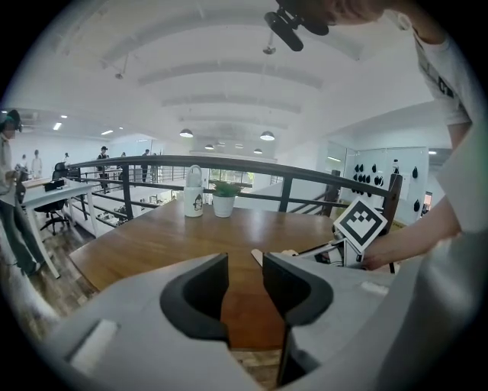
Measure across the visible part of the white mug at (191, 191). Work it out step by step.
Real size ≈ 7.8 cm
Opposite edges: (184, 191), (203, 191)
Size in pixels = 203 − 184 = 19 px
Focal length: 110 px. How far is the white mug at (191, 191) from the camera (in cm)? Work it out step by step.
Depth = focal length × real size ÷ size in pixels = 110 × 7.8 ÷ 19 = 45.2 cm
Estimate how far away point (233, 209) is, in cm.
61.4
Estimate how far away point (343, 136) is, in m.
2.234
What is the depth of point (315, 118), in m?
2.666
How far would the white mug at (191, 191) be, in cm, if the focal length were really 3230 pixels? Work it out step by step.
Depth = focal length × real size ÷ size in pixels = 3230 × 7.8 ÷ 19 = 1326.0 cm
